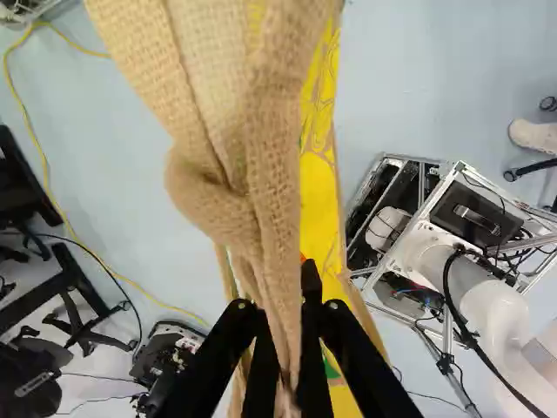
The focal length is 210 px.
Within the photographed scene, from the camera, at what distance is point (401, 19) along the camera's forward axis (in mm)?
837

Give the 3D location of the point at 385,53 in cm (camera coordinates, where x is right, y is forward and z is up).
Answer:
(44.2, 88.2, 71.8)

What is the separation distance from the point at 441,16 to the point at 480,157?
67.2cm

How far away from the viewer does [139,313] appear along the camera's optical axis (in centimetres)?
138.0

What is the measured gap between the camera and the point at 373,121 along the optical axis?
0.981 meters

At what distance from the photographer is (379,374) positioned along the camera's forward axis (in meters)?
0.086

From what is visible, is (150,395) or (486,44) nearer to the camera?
(486,44)

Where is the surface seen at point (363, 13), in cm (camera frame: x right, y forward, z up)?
(32.6, 83.2, 85.1)

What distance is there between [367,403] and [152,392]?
5.453 feet

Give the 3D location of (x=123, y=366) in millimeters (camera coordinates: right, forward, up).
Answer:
(-1240, 1527, -1140)

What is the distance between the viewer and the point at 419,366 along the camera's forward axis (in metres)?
1.387

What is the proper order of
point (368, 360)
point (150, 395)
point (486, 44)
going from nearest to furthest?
point (368, 360) → point (486, 44) → point (150, 395)

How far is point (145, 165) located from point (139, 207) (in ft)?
0.785

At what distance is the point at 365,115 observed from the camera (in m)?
0.973

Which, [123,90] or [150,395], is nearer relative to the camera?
[123,90]

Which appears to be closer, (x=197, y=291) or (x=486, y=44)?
(x=486, y=44)

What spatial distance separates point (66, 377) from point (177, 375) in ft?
3.964

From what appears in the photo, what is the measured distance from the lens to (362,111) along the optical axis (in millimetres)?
967

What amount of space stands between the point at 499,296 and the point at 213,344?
58.8cm

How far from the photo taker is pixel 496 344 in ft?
1.249

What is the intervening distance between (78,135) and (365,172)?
1.458 m

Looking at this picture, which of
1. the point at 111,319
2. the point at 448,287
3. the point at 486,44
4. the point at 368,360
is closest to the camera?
the point at 368,360

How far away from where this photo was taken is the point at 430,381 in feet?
4.739
